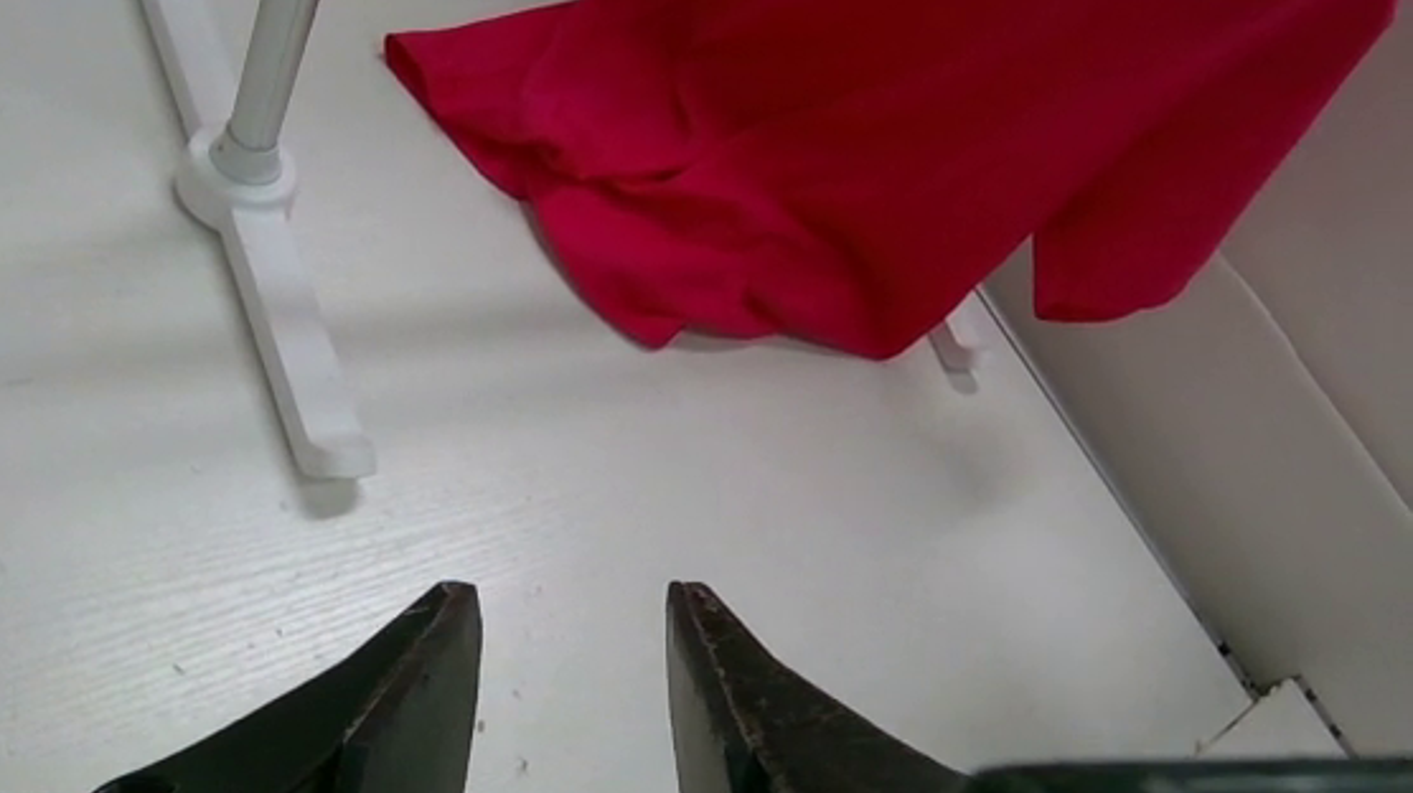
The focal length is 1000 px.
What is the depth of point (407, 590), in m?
0.467
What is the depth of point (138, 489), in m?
0.431
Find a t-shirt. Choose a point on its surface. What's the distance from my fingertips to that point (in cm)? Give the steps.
Where the fingertips would meet: at (567, 597), depth ≈ 14.9 cm
T-shirt: at (931, 95), depth ≈ 65.2 cm
Ahead = object depth - fingertip depth = 65.2 - 14.9 = 50.3 cm
Right of the fingertips ≈ 22.0 cm
Down from the fingertips ≈ -27.6 cm
Total distance = √(ahead² + right² + down²) = √(50.3² + 22.0² + (-27.6)²) = 61.4 cm
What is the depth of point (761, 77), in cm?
73.6
